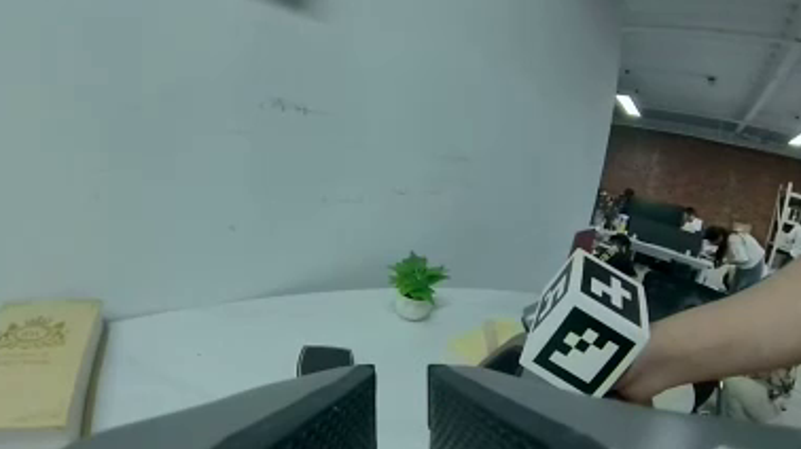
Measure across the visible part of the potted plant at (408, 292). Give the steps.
Actual size ≈ 9.9 cm
Edges: (399, 313), (425, 259)
Size in the image = √((425 - 399)² + (313 - 259)²) = 60 px
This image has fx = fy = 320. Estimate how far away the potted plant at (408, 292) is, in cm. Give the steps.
Depth = focal length × actual size / size in the image = 320 × 9.9 / 60 = 52.8 cm
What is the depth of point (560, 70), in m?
1.075
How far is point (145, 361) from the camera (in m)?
0.305
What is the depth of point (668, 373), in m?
0.197
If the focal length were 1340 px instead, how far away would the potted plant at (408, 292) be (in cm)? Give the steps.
Depth = focal length × actual size / size in the image = 1340 × 9.9 / 60 = 221.1 cm
